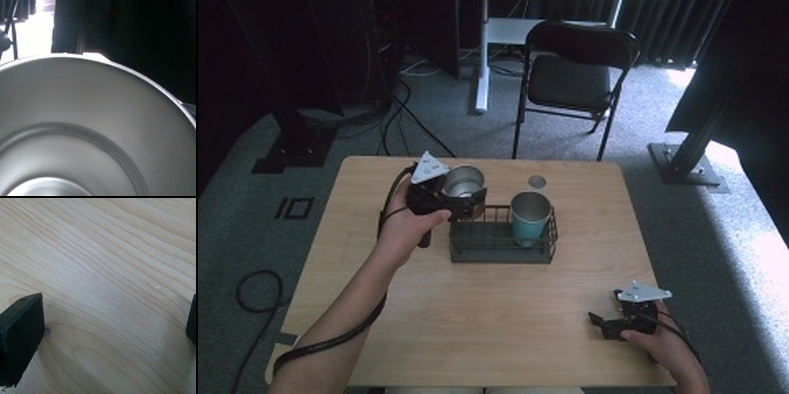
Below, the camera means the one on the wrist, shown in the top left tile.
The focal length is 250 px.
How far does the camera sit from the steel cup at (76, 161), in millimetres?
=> 111 millimetres
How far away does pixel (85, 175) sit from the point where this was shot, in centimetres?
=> 11 centimetres
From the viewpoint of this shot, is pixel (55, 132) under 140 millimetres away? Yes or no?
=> Yes
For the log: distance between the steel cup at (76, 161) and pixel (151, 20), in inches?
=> 57 inches
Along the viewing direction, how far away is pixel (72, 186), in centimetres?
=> 11 centimetres
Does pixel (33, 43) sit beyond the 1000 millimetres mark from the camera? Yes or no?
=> Yes
